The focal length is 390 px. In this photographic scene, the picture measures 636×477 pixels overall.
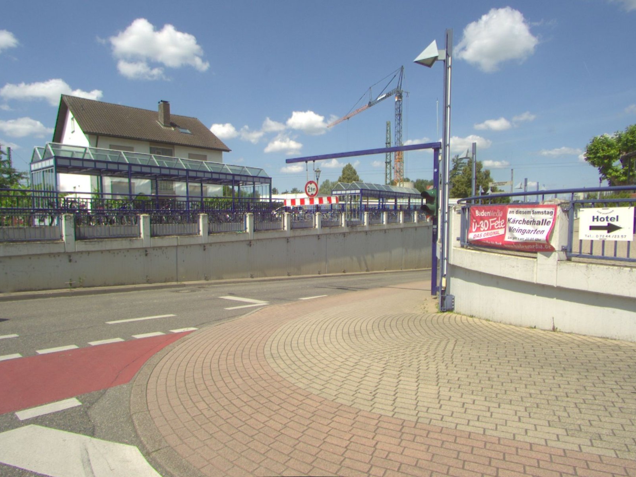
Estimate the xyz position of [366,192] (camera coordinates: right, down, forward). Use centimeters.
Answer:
(373, -346, 3075)

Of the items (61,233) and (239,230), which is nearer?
(61,233)

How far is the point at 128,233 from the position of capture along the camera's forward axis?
1380cm

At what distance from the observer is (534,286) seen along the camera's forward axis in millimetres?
6005

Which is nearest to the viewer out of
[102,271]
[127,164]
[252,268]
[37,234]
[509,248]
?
[509,248]

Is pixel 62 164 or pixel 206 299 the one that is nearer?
pixel 206 299

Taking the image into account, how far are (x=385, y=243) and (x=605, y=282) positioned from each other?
2327 centimetres

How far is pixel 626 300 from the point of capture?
497 cm

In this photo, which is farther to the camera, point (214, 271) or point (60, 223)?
point (214, 271)

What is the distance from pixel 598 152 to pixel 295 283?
1944cm

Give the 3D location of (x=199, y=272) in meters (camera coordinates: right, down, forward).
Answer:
(-4.95, 1.37, 16.01)

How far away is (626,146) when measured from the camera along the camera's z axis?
23291mm

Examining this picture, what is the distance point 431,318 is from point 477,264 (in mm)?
1338

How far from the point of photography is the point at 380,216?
27.7m

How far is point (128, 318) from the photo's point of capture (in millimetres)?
8375

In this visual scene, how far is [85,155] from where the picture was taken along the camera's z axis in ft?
51.7

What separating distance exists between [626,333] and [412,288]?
1079 centimetres

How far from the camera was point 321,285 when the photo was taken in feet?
58.1

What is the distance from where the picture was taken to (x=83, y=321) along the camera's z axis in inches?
308

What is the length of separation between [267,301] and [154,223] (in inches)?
233

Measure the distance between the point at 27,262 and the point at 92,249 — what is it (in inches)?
72.6

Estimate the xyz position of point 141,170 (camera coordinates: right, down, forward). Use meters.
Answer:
(-7.59, -2.79, 16.51)

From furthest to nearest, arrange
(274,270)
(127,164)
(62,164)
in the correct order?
(274,270)
(127,164)
(62,164)
